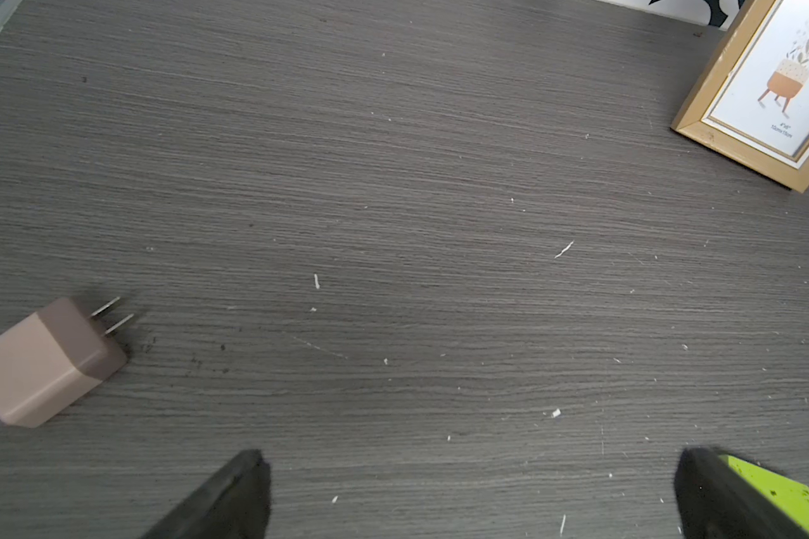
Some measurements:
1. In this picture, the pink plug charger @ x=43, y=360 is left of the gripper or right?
left
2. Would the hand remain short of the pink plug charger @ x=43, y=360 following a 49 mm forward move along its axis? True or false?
true
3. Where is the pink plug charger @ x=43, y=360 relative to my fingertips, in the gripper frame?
left by 203 mm, down by 54 mm and forward by 94 mm
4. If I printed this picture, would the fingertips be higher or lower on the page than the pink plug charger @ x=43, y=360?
lower
